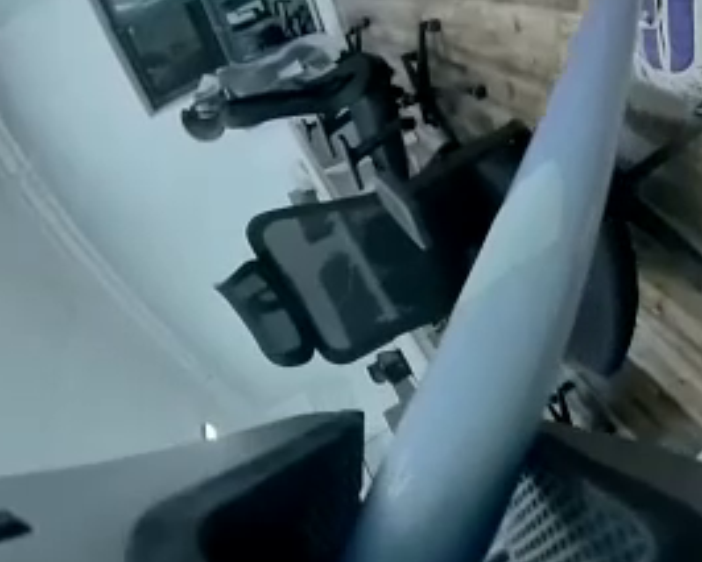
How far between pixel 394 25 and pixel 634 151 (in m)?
1.701

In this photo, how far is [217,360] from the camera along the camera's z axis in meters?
4.608

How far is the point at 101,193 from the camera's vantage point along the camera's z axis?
325.2cm

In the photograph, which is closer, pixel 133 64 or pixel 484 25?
pixel 484 25

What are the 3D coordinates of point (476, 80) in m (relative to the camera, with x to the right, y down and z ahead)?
(0.526, -0.870, 1.523)

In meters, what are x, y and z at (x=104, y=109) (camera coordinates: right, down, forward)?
(-2.070, -1.326, 2.914)

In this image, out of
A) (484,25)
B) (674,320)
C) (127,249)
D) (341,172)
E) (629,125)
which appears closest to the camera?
(629,125)

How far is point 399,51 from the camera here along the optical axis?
2175 mm

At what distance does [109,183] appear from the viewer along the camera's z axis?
10.619 ft

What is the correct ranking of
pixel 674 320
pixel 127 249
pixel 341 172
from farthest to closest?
pixel 127 249
pixel 341 172
pixel 674 320

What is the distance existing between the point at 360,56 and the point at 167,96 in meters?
2.447

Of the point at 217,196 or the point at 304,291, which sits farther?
the point at 217,196

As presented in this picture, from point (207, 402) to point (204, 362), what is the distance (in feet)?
1.718

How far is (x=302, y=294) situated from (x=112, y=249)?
3.226 m

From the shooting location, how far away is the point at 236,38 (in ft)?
10.475

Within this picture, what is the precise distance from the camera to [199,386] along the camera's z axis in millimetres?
4697

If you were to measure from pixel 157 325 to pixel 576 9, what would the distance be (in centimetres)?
427.0

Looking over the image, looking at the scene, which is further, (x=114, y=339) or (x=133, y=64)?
(x=114, y=339)

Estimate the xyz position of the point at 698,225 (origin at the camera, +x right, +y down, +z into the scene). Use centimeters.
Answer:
(91.0, -12.5, 80.0)

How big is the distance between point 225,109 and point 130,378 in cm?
324.9

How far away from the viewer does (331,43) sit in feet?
7.938

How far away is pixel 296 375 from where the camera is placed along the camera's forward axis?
513.0 cm

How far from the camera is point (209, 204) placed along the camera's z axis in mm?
3637
